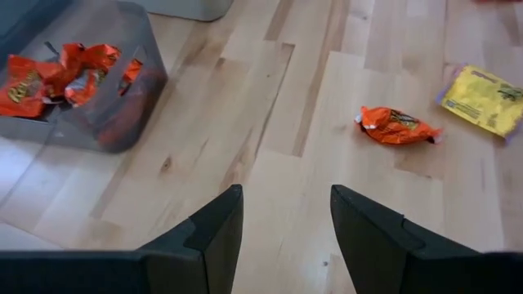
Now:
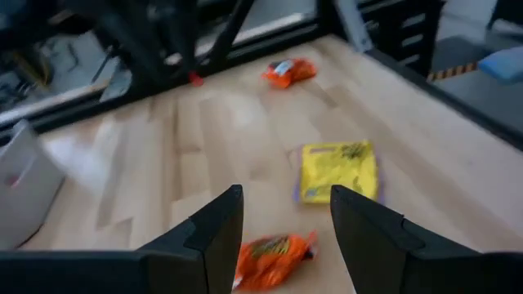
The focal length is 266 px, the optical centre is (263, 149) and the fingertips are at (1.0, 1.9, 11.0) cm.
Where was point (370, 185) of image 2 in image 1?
[506, 126]
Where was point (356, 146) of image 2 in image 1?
[518, 90]
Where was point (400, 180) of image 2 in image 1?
out of view
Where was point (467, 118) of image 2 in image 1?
out of view
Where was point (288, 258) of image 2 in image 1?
[414, 133]
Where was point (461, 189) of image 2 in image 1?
out of view
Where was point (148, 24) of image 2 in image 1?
out of view
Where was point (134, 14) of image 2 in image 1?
out of view
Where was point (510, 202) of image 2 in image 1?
out of view
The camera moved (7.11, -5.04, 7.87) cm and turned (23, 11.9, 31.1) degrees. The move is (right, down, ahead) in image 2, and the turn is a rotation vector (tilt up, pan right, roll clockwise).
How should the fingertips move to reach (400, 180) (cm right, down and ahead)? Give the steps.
Match in image 1: out of view, so can't triangulate
Estimated depth ≈ 23.4 cm
Right of the camera = (x - centre x) × depth / focal length = (400 - 263) × 23.4 / 266 = 12.1 cm
Down from the camera = (y - centre y) × depth / focal length = (180 - 149) × 23.4 / 266 = 2.7 cm
Offset = (right, down, depth) - fingertips = (12.1, 2.7, 23.4) - (1.0, 1.9, 11.0) = (11.1, 0.8, 12.4) cm
Between the fingers? no
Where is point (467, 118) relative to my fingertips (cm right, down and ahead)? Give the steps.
Match in image 1: out of view, so can't triangulate
Estimated depth ≈ 26.7 cm
Right of the camera ≈ 20.7 cm
Down from the camera ≈ -3.2 cm
Offset = (right, down, depth) - fingertips = (20.7, -3.2, 26.7) - (1.0, 1.9, 11.0) = (19.7, -5.1, 15.7) cm
Between the fingers? no
